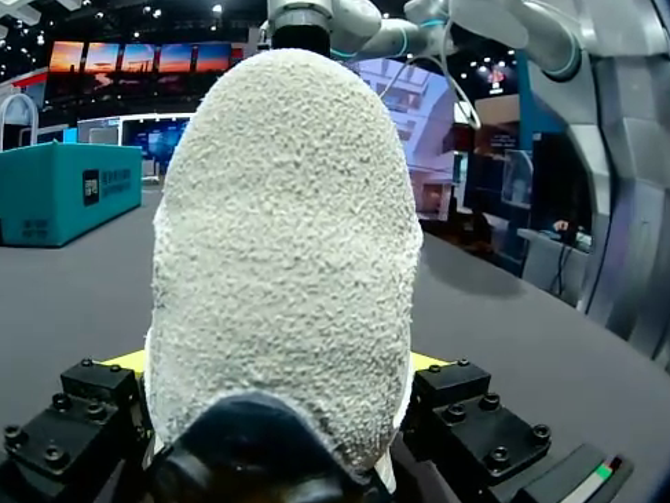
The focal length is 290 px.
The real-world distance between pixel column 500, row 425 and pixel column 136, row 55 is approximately 6.44 m.
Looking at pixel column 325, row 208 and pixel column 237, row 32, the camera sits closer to pixel column 325, row 208.
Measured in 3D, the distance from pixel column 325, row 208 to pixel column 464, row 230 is 4.54 m.
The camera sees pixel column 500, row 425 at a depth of 0.05 m.
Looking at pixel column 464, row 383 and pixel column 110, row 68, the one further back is pixel column 110, row 68.
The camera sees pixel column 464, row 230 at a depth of 4.13 m.
